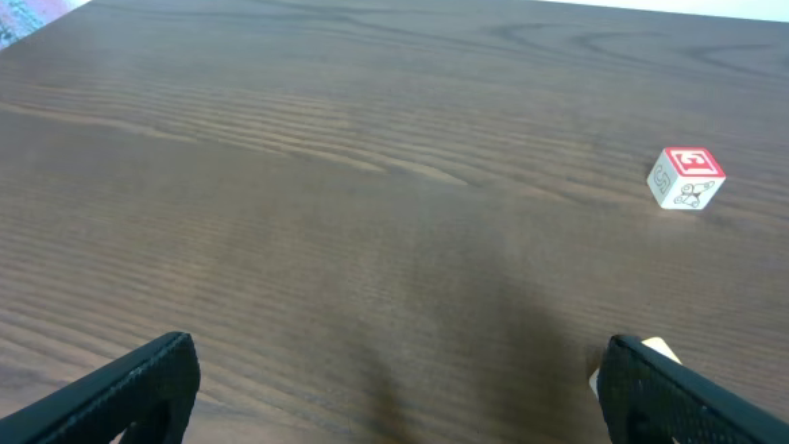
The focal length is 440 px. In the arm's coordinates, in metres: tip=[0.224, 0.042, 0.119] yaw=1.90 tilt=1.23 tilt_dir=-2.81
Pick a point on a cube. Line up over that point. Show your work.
Cube: at (685, 176)
Spot straight below the gripper: below the picture
Offset right in the picture ~ 0.188 m
Offset up in the picture ~ 0.168 m
Picture right, in the arm's axes = (cos(yaw), sin(yaw)) = (cos(1.90), sin(1.90)) = (-0.323, 0.946)
Picture up, in the arm's axes = (-sin(yaw), cos(yaw)) = (-0.946, -0.323)
Move = offset right * picture right + offset up * picture up = 0.188 * (-0.323, 0.946) + 0.168 * (-0.946, -0.323) = (-0.220, 0.124) m
Goal = tip + move = (0.224, 0.042) + (-0.220, 0.124) = (0.004, 0.166) m
Distance to move = sqrt((-0.220)**2 + 0.124**2) = 0.253 m
Lined up already (within 0.02 m)? 0.253 >= 0.02, so no
